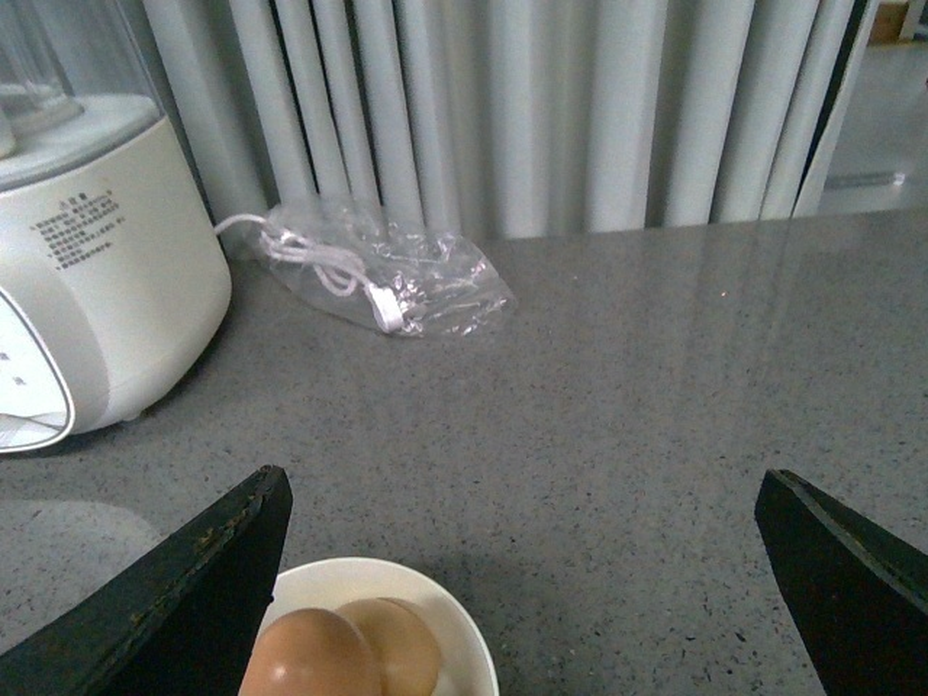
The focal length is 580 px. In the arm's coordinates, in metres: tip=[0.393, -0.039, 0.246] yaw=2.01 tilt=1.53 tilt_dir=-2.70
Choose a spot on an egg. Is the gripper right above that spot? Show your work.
Egg: at (311, 653)
Spot straight below the gripper: below the picture
Error right in the picture ≈ -0.062 m
Error up in the picture ≈ 0.023 m
Picture right, in the arm's axes = (cos(yaw), sin(yaw)) = (cos(2.01), sin(2.01)) = (-0.425, 0.905)
Picture up, in the arm's axes = (-sin(yaw), cos(yaw)) = (-0.905, -0.425)
Move = error right * picture right + error up * picture up = -0.062 * (-0.425, 0.905) + 0.023 * (-0.905, -0.425) = (0.006, -0.066) m
New position = tip + move = (0.393, -0.039) + (0.006, -0.066) = (0.399, -0.105) m
Distance to move = sqrt(0.006^2 + (-0.066)^2) = 0.066 m
Lined up (within 0.02 m)? 0.066 >= 0.02, so no
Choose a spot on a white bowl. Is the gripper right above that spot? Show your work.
White bowl: at (329, 583)
Spot straight below the gripper: below the picture
Error right in the picture ≈ -0.075 m
Error up in the picture ≈ 0.073 m
Picture right, in the arm's axes = (cos(yaw), sin(yaw)) = (cos(2.01), sin(2.01)) = (-0.425, 0.905)
Picture up, in the arm's axes = (-sin(yaw), cos(yaw)) = (-0.905, -0.425)
Move = error right * picture right + error up * picture up = -0.075 * (-0.425, 0.905) + 0.073 * (-0.905, -0.425) = (-0.034, -0.099) m
New position = tip + move = (0.393, -0.039) + (-0.034, -0.099) = (0.359, -0.138) m
Distance to move = sqrt((-0.034)^2 + (-0.099)^2) = 0.105 m
Lined up (within 0.02 m)? 0.105 >= 0.02, so no
